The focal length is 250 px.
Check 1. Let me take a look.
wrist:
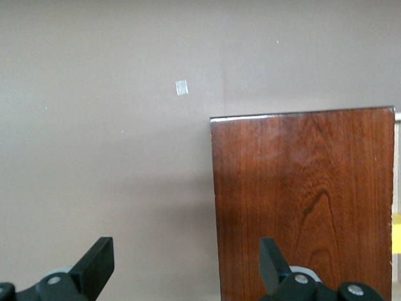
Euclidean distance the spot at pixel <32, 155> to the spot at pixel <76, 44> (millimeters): 275
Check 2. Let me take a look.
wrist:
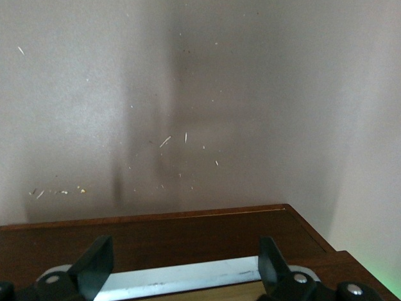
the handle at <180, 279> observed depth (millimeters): 173
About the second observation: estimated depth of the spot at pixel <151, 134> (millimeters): 266
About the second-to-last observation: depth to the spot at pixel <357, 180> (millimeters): 351
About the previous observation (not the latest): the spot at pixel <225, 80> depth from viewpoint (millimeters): 549
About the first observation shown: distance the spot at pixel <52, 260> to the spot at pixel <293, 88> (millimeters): 703
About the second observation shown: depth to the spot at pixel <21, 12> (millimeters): 212
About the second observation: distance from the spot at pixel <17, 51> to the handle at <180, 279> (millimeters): 236
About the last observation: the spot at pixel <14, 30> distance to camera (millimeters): 214
